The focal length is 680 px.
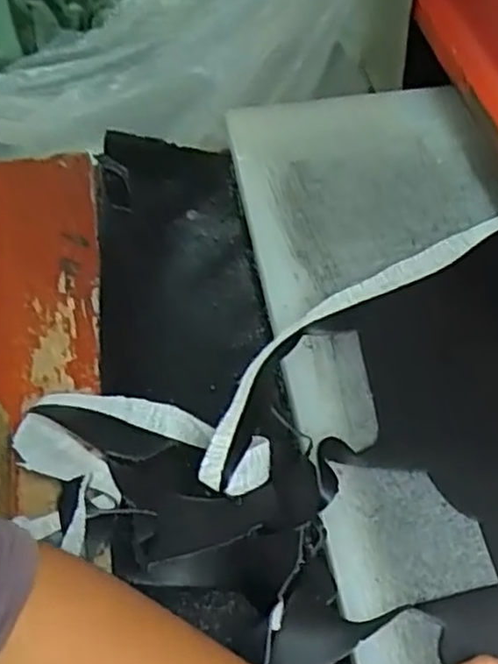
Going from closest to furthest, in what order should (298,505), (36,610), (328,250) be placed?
(36,610) < (298,505) < (328,250)

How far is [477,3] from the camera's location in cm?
66.4

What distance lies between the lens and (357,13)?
27.82 inches

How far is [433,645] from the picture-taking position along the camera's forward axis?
369 millimetres

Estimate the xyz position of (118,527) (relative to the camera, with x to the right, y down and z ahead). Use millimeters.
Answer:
(-85, 131, 451)

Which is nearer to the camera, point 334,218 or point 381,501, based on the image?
point 381,501

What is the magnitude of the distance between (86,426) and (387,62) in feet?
1.92

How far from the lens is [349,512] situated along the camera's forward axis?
0.43m

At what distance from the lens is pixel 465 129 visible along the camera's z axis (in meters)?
0.66

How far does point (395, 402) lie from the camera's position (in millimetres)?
490

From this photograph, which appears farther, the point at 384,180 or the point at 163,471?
the point at 384,180

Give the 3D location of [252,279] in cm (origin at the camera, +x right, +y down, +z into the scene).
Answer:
(0.5, -4.2, 61.4)

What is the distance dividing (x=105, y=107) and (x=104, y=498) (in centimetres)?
44.4

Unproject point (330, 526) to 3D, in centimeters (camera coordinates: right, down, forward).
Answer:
(5.2, 12.6, 42.5)

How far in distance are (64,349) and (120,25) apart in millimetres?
418

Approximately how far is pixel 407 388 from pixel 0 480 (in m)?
0.28

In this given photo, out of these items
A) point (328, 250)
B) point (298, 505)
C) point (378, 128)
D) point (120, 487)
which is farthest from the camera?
point (378, 128)

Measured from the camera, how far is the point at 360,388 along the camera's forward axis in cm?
49.3

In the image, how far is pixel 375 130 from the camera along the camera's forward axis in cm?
66.2

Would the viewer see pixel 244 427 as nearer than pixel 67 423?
Yes

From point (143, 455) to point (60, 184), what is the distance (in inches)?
11.55

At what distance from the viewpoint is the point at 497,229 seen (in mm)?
594

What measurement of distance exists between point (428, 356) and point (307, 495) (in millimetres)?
149
